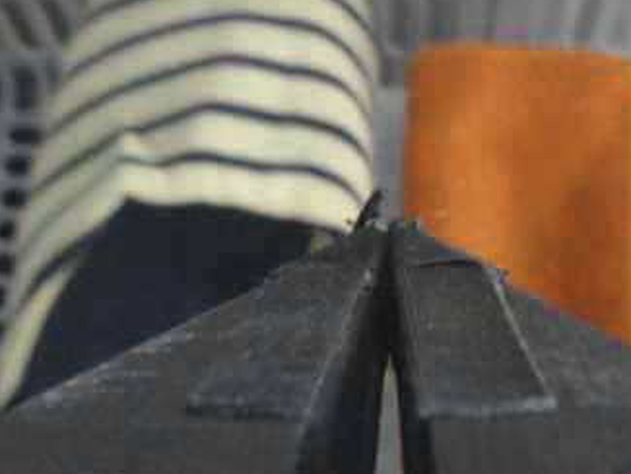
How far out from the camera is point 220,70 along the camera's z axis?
0.365 meters

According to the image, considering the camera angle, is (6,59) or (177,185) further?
(6,59)

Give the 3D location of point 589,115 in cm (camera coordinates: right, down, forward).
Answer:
(8.6, -3.8, 38.1)

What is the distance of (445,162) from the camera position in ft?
1.264

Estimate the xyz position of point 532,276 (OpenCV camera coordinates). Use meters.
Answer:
(0.065, 0.012, 0.369)

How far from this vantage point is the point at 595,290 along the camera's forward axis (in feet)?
1.195

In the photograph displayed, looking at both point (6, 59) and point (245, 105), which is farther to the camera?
point (6, 59)

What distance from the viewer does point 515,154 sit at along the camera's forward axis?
1.256ft

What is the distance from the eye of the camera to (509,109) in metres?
0.386

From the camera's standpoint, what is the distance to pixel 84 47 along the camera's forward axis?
0.395 m

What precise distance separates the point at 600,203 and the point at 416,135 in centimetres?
6.3

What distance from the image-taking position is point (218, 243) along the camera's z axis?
344mm

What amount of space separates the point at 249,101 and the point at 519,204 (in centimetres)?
8.9

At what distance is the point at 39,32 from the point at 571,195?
0.757 feet

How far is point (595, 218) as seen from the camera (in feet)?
1.222

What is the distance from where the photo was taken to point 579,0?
46.5cm

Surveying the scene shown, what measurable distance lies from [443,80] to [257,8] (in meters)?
0.063

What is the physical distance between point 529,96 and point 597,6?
0.353 feet

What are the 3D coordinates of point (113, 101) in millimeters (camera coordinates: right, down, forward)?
(-60, -40, 371)
